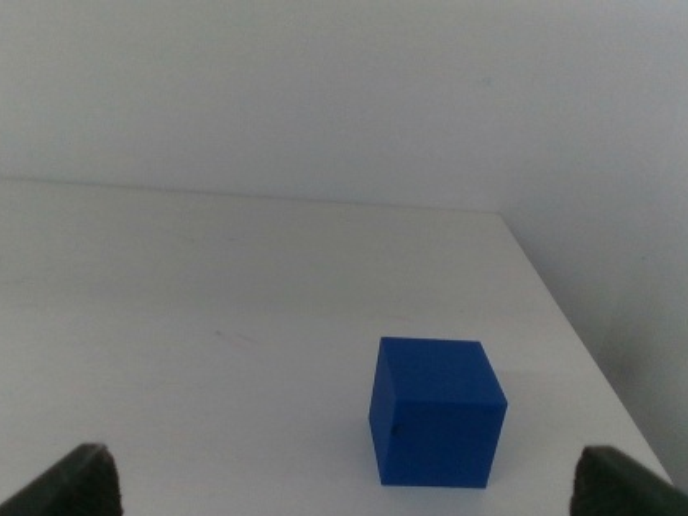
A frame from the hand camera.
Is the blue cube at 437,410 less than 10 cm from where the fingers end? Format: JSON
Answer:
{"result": false}
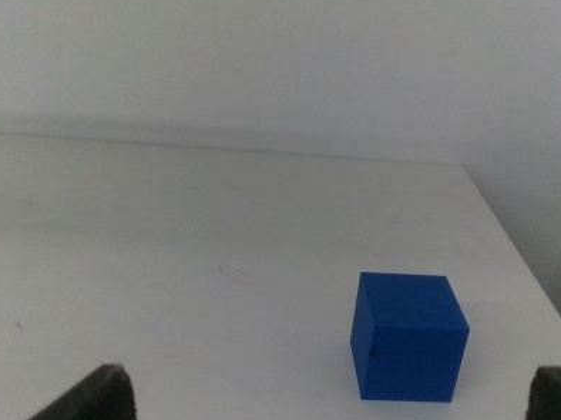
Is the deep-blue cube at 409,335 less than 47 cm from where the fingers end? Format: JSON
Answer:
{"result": true}
